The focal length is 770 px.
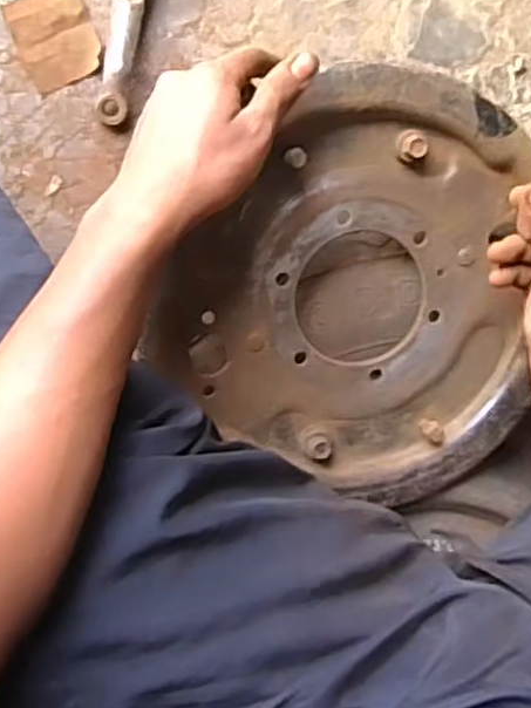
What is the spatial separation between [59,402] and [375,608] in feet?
0.70

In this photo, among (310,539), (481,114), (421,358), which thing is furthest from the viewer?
(421,358)

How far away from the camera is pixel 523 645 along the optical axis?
45.6 cm

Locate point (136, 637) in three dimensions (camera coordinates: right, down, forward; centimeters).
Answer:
(-6.7, 14.2, 40.4)

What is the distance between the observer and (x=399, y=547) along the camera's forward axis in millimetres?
501

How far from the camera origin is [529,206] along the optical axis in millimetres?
477

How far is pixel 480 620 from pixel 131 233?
292 millimetres

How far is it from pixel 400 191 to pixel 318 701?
30.5 cm

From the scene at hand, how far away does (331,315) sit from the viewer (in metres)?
0.55

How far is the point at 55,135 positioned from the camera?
2.327 ft

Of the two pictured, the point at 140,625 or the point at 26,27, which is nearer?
the point at 140,625

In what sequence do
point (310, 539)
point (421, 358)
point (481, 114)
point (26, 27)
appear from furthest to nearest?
1. point (26, 27)
2. point (421, 358)
3. point (481, 114)
4. point (310, 539)

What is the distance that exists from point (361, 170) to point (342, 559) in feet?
0.78

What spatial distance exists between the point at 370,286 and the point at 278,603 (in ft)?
0.74

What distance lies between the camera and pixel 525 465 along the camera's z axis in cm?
60.1

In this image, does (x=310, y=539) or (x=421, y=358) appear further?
(x=421, y=358)

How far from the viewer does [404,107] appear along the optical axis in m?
0.49

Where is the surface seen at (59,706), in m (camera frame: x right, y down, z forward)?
(-0.104, 0.172, 0.393)

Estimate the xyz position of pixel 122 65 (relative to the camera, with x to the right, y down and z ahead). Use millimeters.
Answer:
(-135, -273, 691)

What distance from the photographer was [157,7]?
0.73 m

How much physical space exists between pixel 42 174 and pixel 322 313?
0.33 meters

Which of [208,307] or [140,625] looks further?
[208,307]

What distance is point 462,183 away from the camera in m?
0.52
